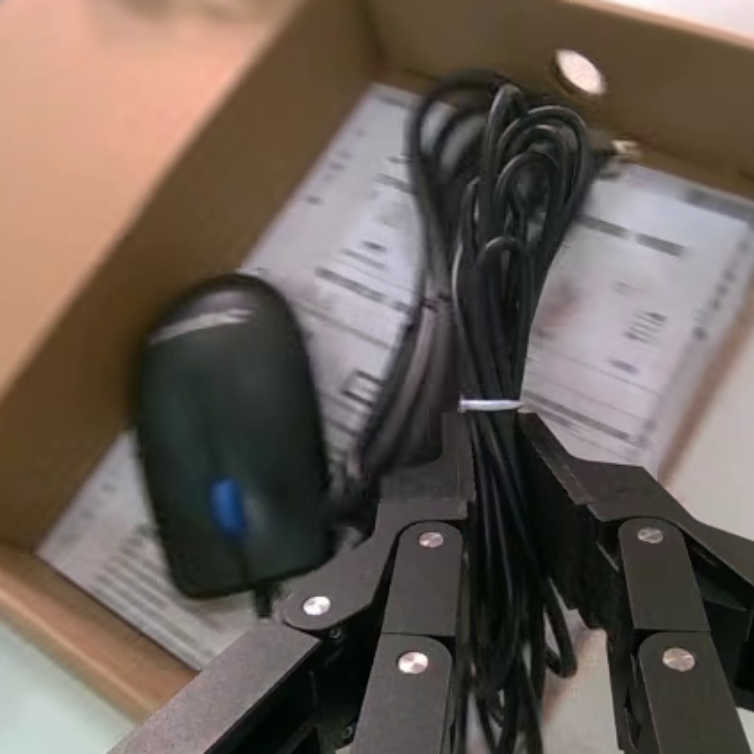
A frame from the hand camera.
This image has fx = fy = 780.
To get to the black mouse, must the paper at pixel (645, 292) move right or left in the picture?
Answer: left
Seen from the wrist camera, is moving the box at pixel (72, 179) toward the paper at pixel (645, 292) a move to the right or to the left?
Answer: right
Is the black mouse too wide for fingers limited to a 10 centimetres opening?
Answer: nope
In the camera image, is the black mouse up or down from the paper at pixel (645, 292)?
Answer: down
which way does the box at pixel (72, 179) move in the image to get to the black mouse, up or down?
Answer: down
